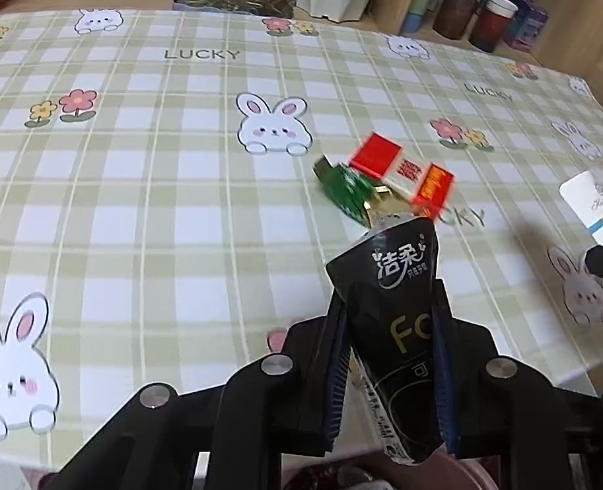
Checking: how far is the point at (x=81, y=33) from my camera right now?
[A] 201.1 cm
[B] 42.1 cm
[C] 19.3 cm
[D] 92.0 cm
B
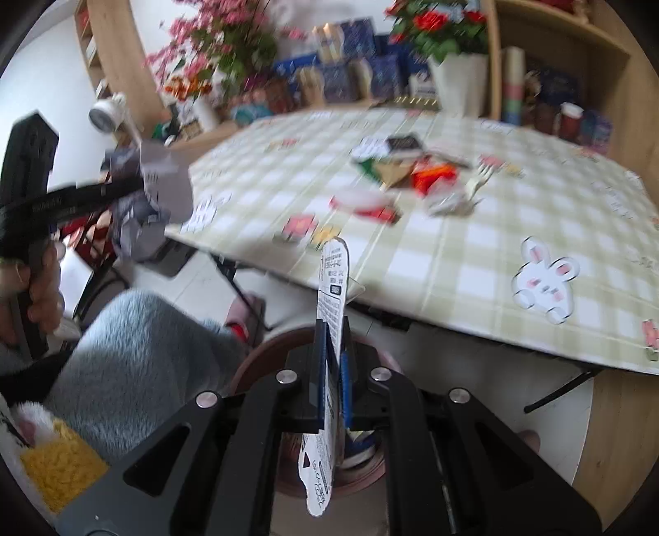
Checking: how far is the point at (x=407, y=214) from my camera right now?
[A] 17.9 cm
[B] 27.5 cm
B
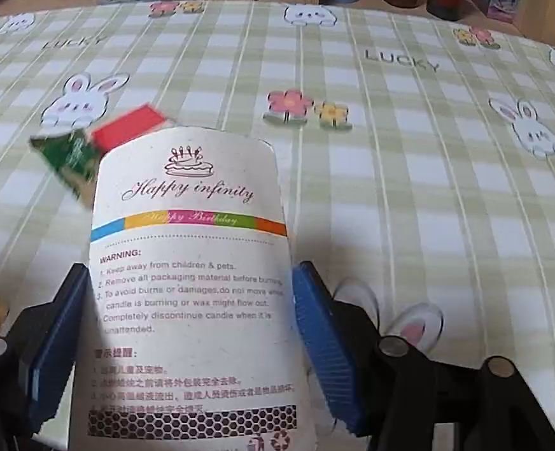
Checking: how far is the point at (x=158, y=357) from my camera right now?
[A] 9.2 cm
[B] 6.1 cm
A
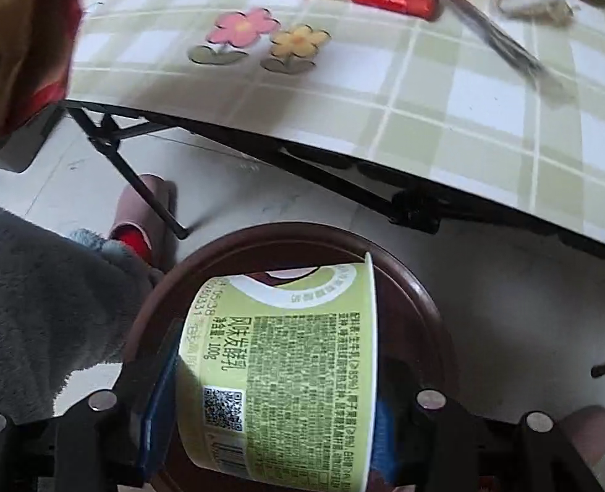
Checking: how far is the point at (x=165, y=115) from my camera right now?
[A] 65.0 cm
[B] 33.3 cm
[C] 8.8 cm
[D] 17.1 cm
D
